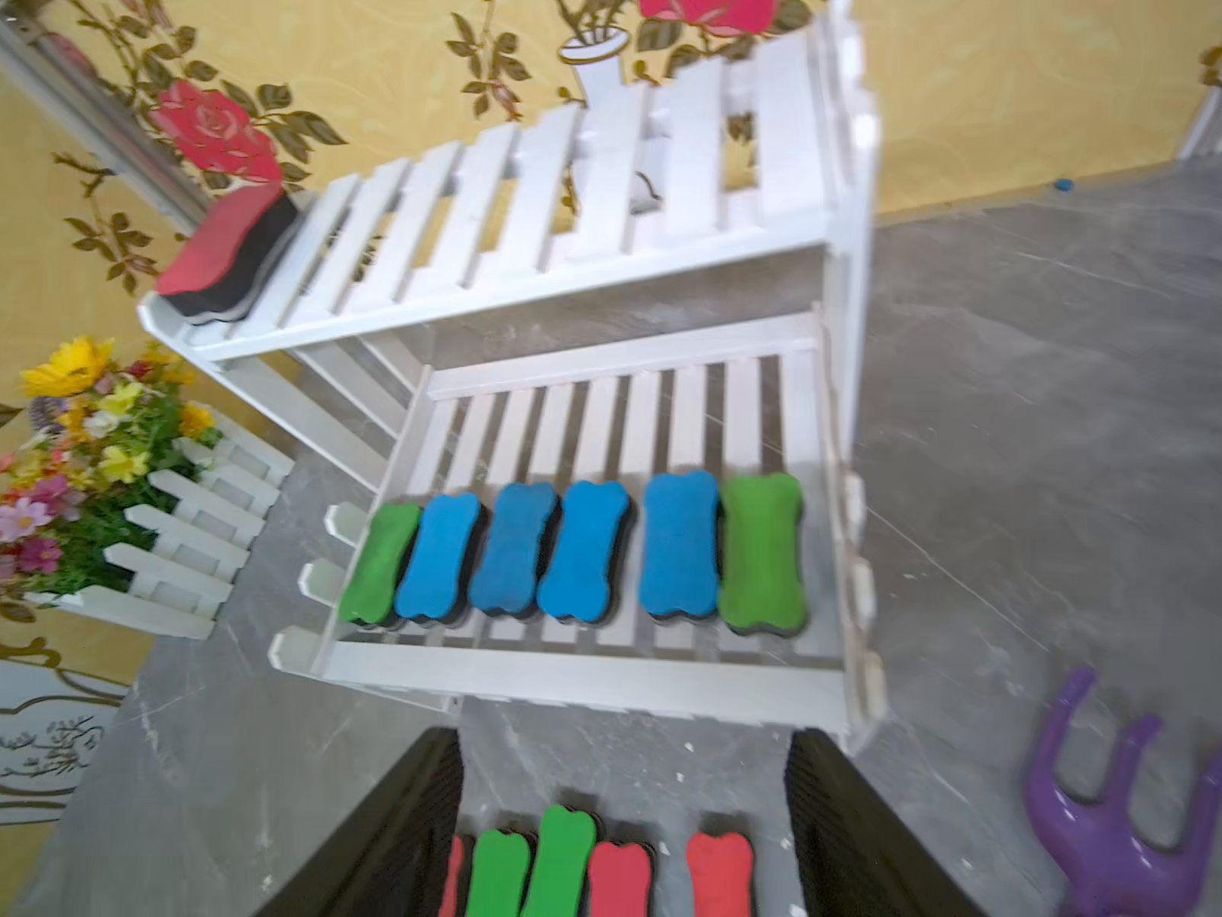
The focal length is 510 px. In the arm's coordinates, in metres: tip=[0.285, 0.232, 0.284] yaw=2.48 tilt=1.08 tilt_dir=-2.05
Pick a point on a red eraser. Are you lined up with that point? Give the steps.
Red eraser: pixel (722, 857)
Going straight down, the gripper lands at: (761, 811)
Offset right in the picture ≈ -0.023 m
Offset up in the picture ≈ -0.021 m
Picture right, in the arm's axes = (cos(yaw), sin(yaw)) = (cos(2.48), sin(2.48)) = (-0.789, 0.614)
Picture up, in the arm's axes = (-sin(yaw), cos(yaw)) = (-0.614, -0.789)
Move = offset right * picture right + offset up * picture up = -0.023 * (-0.789, 0.614) + (-0.021) * (-0.614, -0.789) = (0.031, 0.002) m
New position = tip + move = (0.285, 0.232) + (0.031, 0.002) = (0.316, 0.234) m
Length of the move = sqrt(0.031^2 + 0.002^2) = 0.031 m
Lined up (within 0.02 m)? 0.031 >= 0.02, so no
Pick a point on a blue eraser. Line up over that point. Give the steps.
Blue eraser: pixel (682, 498)
Going straight down, the gripper lands at: (761, 811)
Offset right in the picture ≈ -0.007 m
Offset up in the picture ≈ 0.121 m
Picture right, in the arm's axes = (cos(yaw), sin(yaw)) = (cos(2.48), sin(2.48)) = (-0.789, 0.614)
Picture up, in the arm's axes = (-sin(yaw), cos(yaw)) = (-0.614, -0.789)
Move = offset right * picture right + offset up * picture up = -0.007 * (-0.789, 0.614) + 0.121 * (-0.614, -0.789) = (-0.069, -0.100) m
New position = tip + move = (0.285, 0.232) + (-0.069, -0.100) = (0.216, 0.132) m
Length of the move = sqrt((-0.069)^2 + (-0.100)^2) = 0.121 m
Lined up to begin with (within 0.02 m)? 0.121 >= 0.02, so no
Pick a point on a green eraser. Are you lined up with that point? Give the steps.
Green eraser: pixel (763, 600)
Going straight down, the gripper lands at: (761, 811)
Offset right in the picture ≈ 0.026 m
Offset up in the picture ≈ 0.068 m
Picture right, in the arm's axes = (cos(yaw), sin(yaw)) = (cos(2.48), sin(2.48)) = (-0.789, 0.614)
Picture up, in the arm's axes = (-sin(yaw), cos(yaw)) = (-0.614, -0.789)
Move = offset right * picture right + offset up * picture up = 0.026 * (-0.789, 0.614) + 0.068 * (-0.614, -0.789) = (-0.062, -0.038) m
New position = tip + move = (0.285, 0.232) + (-0.062, -0.038) = (0.223, 0.194) m
Length of the move = sqrt((-0.062)^2 + (-0.038)^2) = 0.073 m
Lined up (within 0.02 m)? 0.073 >= 0.02, so no
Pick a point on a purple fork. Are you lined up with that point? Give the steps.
Purple fork: pixel (1135, 880)
Going straight down, the gripper lands at: (761, 811)
Offset right in the picture ≈ 0.173 m
Offset up in the picture ≈ -0.028 m
Picture right, in the arm's axes = (cos(yaw), sin(yaw)) = (cos(2.48), sin(2.48)) = (-0.789, 0.614)
Picture up, in the arm's axes = (-sin(yaw), cos(yaw)) = (-0.614, -0.789)
Move = offset right * picture right + offset up * picture up = 0.173 * (-0.789, 0.614) + (-0.028) * (-0.614, -0.789) = (-0.119, 0.128) m
New position = tip + move = (0.285, 0.232) + (-0.119, 0.128) = (0.166, 0.360) m
Length of the move = sqrt((-0.119)^2 + 0.128^2) = 0.175 m
Lined up (within 0.02 m)? 0.175 >= 0.02, so no
